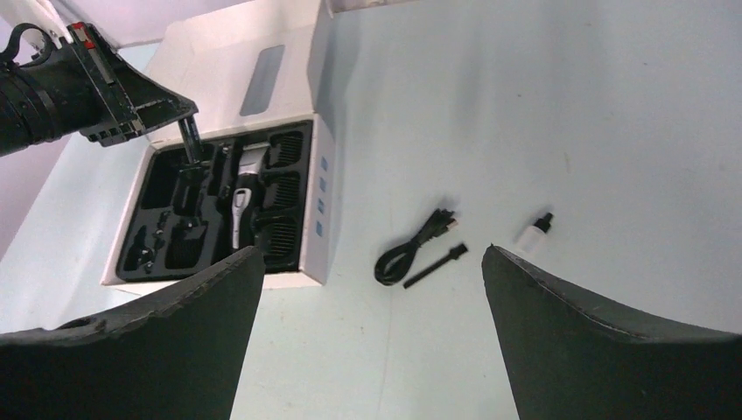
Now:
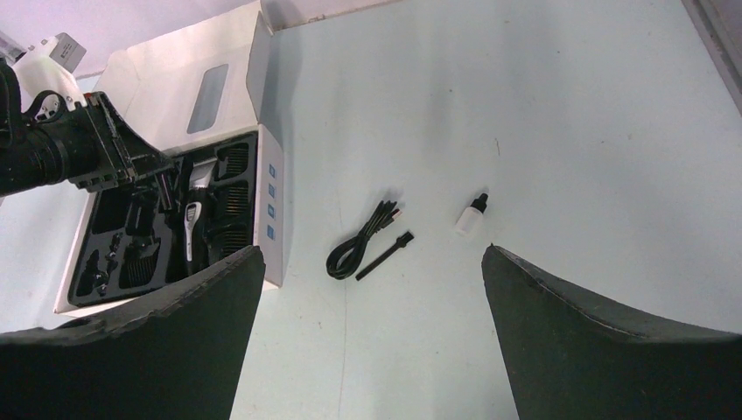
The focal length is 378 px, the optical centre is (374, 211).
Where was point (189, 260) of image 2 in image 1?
[235, 248]
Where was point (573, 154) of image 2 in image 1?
[652, 180]
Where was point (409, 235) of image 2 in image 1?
[463, 248]
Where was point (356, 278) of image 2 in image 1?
[403, 286]
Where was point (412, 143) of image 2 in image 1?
[473, 148]
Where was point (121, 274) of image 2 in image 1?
[167, 253]
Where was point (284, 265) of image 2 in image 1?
[329, 264]
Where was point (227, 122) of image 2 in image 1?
[282, 107]
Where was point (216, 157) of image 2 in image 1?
[268, 142]
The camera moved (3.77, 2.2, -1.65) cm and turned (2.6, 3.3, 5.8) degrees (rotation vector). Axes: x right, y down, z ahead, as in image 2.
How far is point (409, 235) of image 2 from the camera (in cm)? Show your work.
Same point in image 1: (463, 248)
Lens distortion: small
With the camera's turn undone = (463, 248) rotated by (-2.6, -3.3, -5.8) degrees = (445, 257)
Parallax in x = 445 - 409 = 36 px
Pixels from centre = 445 - 374 = 71 px
Depth = (focal length · move right - pixels from centre · move ahead) / parallax = (378 · 3.77 - 71 · (-1.65)) / 36 = (1425.06 - (-117.15)) / 36 = 1542.21 / 36 = 42.8 cm
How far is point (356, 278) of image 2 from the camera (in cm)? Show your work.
Same point in image 1: (403, 286)
Lens distortion: small
With the camera's turn undone = (403, 286) rotated by (-2.6, -3.3, -5.8) degrees = (390, 301)
Parallax in x = 390 - 356 = 34 px
Pixels from centre = 390 - 374 = 16 px
Depth = (focal length · move right - pixels from centre · move ahead) / parallax = (378 · 3.77 - 16 · (-1.65)) / 34 = (1425.06 - (-26.4)) / 34 = 1451.46 / 34 = 42.7 cm
